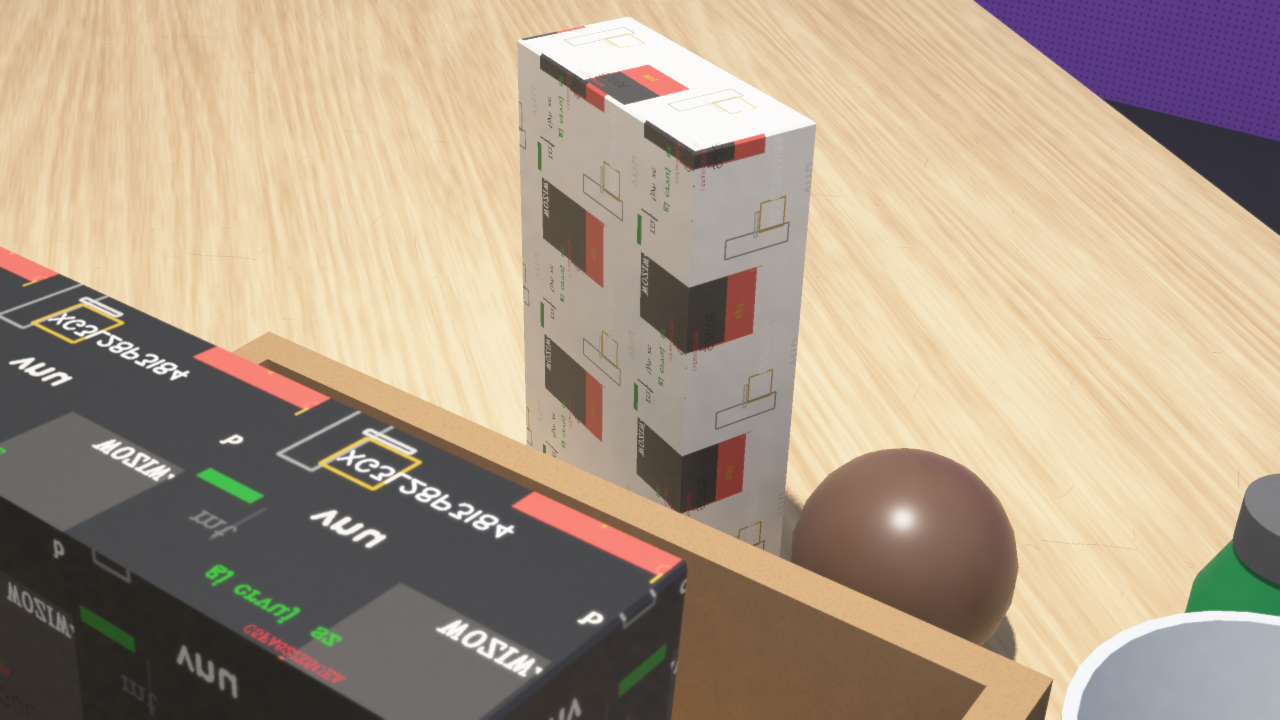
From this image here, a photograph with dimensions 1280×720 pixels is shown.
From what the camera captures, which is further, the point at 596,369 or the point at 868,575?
the point at 596,369

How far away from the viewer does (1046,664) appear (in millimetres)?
480

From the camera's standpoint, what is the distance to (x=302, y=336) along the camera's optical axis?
0.63 meters

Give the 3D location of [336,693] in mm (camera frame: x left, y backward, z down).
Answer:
(41, -212, 45)

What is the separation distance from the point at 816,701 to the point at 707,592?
0.04 m

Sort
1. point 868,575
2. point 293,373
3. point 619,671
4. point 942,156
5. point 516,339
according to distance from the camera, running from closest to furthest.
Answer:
point 619,671
point 868,575
point 293,373
point 516,339
point 942,156

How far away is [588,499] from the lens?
423 mm

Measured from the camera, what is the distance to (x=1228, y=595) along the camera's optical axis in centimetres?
38.7

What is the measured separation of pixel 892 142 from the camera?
804mm

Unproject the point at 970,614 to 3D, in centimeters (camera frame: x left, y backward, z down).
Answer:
(-9.2, -44.1, 7.1)

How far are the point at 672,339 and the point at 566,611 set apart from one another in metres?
0.21

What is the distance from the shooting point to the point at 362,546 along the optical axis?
242 millimetres

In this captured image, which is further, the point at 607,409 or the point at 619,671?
the point at 607,409

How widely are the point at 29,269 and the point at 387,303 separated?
339 mm

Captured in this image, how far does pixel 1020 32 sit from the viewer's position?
10.230 ft

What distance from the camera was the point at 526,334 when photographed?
0.52 m

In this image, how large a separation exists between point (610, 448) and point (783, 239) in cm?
9.6
